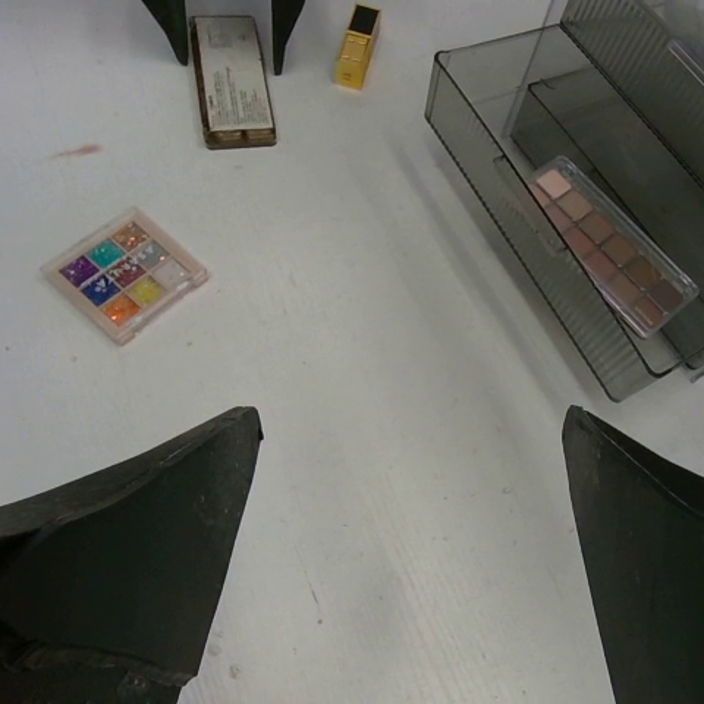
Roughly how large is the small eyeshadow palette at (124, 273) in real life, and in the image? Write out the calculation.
Physical span: about 7.2 cm
Edge pixels: (80, 308), (170, 238)
Apparent span = sqrt((170 - 80)^2 + (308 - 238)^2) = 114 px
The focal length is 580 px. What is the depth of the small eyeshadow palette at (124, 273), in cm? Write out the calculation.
Distance = focal length * physical span / apparent span = 580 * 7.2 / 114 = 36.6 cm
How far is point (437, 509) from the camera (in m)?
0.347
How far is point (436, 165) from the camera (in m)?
0.454
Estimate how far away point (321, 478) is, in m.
0.342
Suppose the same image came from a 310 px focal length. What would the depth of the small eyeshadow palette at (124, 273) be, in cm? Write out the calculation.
Distance = focal length * physical span / apparent span = 310 * 7.2 / 114 = 19.6 cm
